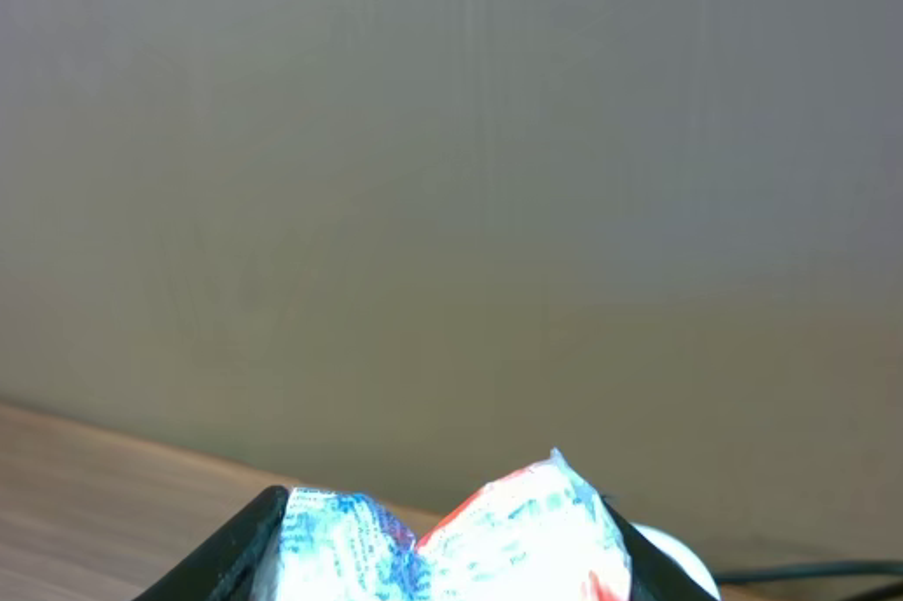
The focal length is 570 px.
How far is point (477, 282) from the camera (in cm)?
28.0
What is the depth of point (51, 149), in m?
0.36
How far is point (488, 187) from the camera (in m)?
0.26
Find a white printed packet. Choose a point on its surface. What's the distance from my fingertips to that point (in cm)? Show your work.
Where the fingertips would meet: at (431, 515), depth ≈ 9.5 cm
White printed packet: at (521, 559), depth ≈ 7.3 cm
Forward = object depth − fingertip depth = 7.3 − 9.5 = -2.2 cm
Right of the fingertips ≈ 1.2 cm
Down from the fingertips ≈ -0.2 cm
Straight-line distance = √(forward² + right² + down²) = √((-2.2)² + 1.2² + (-0.2)²) = 2.5 cm
